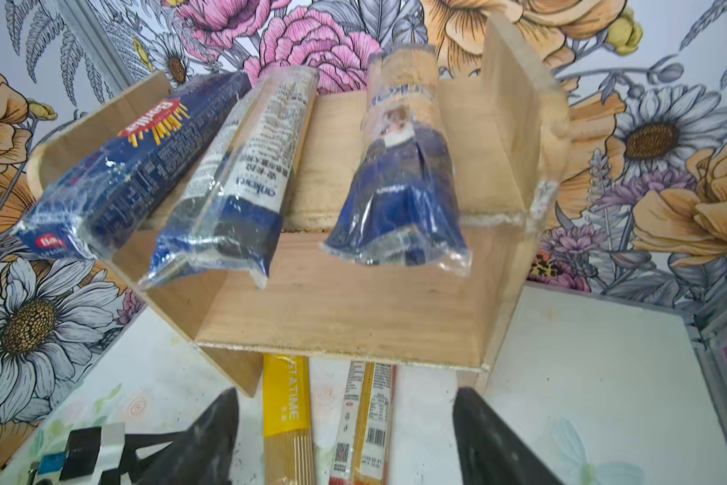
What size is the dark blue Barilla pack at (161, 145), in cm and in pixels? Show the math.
Real size ≈ 26.6 cm
Edge pixels: (41, 256), (241, 72)
Size in the image = √((241 − 41)² + (256 − 72)²) = 272 px
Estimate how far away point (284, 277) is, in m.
0.464
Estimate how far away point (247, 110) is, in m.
0.264
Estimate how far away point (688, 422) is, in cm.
43.1
